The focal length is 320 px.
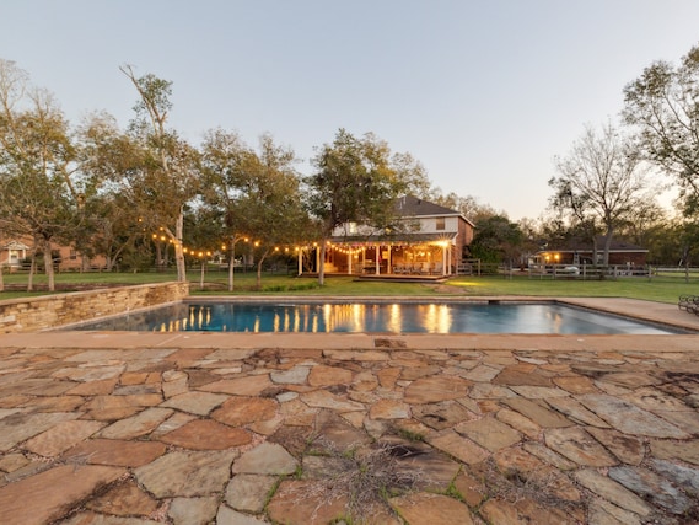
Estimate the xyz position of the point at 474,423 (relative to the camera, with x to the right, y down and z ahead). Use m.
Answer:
(1.04, 1.32, 2.57)

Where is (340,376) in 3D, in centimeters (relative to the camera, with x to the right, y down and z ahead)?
(-9, 131, 365)

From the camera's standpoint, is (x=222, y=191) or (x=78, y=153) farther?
(x=78, y=153)

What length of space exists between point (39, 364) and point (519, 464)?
550 cm

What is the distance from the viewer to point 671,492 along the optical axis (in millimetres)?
1758

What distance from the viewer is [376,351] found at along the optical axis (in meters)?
4.69

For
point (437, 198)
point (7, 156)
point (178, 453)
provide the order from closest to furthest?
point (178, 453), point (7, 156), point (437, 198)

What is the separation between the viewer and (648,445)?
7.31ft

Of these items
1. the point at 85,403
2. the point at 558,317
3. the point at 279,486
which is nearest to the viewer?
the point at 279,486

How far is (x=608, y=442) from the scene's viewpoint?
2.29 metres

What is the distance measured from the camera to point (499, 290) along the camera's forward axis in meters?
15.1

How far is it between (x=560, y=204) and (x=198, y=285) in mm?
29610

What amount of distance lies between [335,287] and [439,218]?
12500 mm

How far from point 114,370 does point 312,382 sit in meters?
2.45

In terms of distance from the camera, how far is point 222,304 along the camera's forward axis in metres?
12.7

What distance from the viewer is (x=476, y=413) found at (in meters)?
2.74

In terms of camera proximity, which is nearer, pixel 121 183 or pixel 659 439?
pixel 659 439

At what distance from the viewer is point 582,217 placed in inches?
1076

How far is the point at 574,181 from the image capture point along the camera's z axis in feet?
86.1

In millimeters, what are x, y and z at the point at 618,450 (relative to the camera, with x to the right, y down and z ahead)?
(1914, 1333, 2178)

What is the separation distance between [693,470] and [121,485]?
3533 millimetres

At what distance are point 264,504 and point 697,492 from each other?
8.08 ft

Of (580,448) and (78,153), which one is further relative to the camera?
(78,153)
